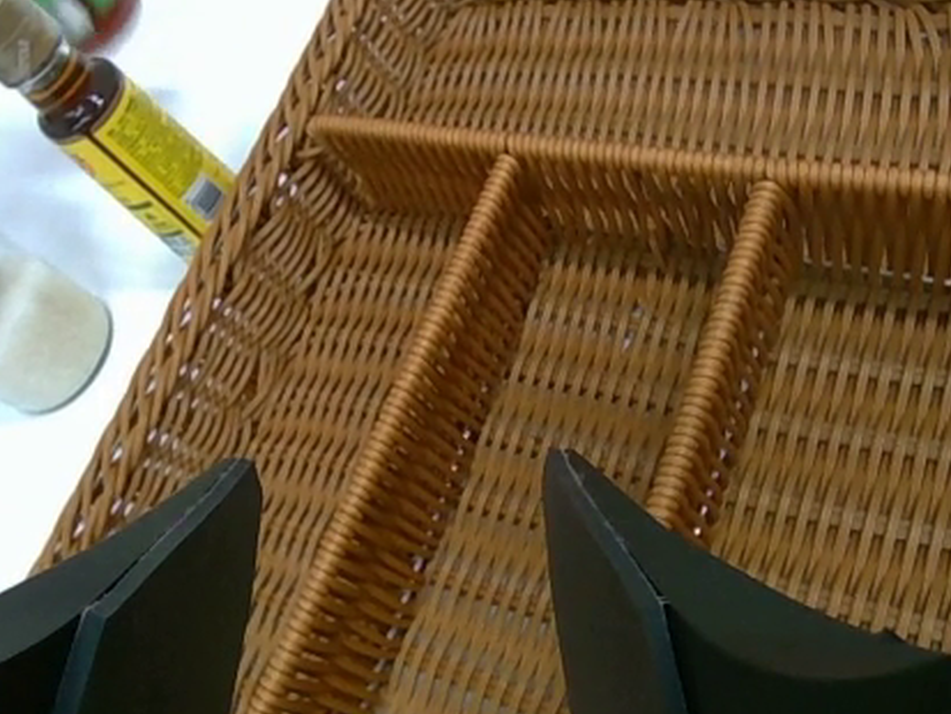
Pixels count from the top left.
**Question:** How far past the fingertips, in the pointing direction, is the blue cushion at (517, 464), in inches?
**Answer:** This image doesn't seem to have a blue cushion in it.

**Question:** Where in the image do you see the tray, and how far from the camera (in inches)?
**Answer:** (887, 371), 10.5 inches

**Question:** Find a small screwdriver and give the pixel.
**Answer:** The camera can't see the small screwdriver from here.

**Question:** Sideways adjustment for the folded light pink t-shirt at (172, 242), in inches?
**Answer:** I don't see any folded light pink t-shirt in this image.

